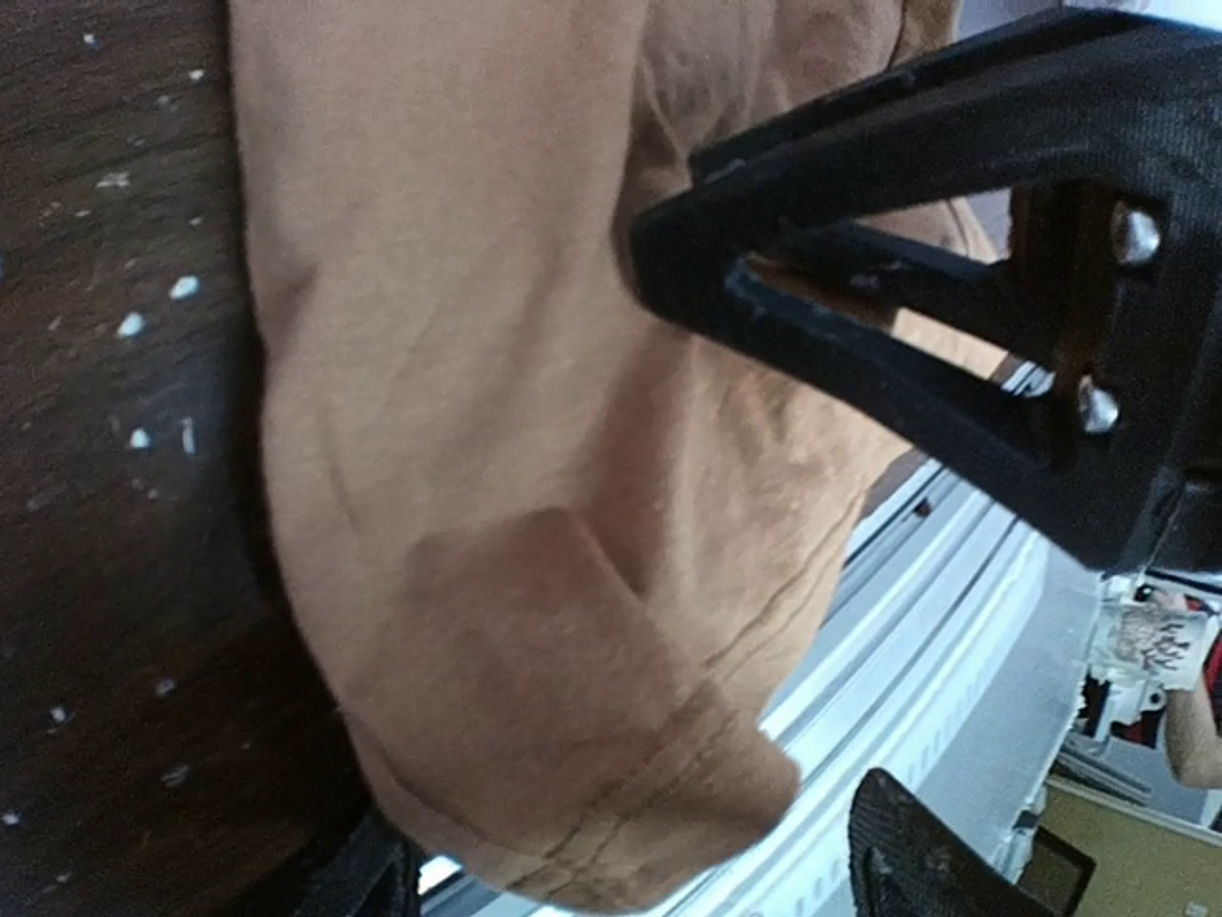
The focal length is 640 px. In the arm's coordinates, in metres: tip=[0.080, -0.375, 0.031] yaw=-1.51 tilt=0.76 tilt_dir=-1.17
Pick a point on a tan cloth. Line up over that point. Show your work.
Tan cloth: at (566, 524)
Spot straight below the gripper: (550, 742)
Offset right in the image ≈ -0.003 m
Offset up in the image ≈ 0.046 m
Image right, in the arm's axes = (cos(yaw), sin(yaw)) = (cos(-1.51), sin(-1.51)) = (0.061, -0.998)
Image up, in the arm's axes = (-sin(yaw), cos(yaw)) = (0.998, 0.061)
Move = offset right × image right + offset up × image up = -0.003 × (0.061, -0.998) + 0.046 × (0.998, 0.061) = (0.046, 0.006) m
Target = tip + move = (0.080, -0.375) + (0.046, 0.006) = (0.126, -0.369) m
Distance to move = √(0.046² + 0.006²) = 0.046 m
Lined up already (within 0.02 m)? 0.046 ≥ 0.02, so no
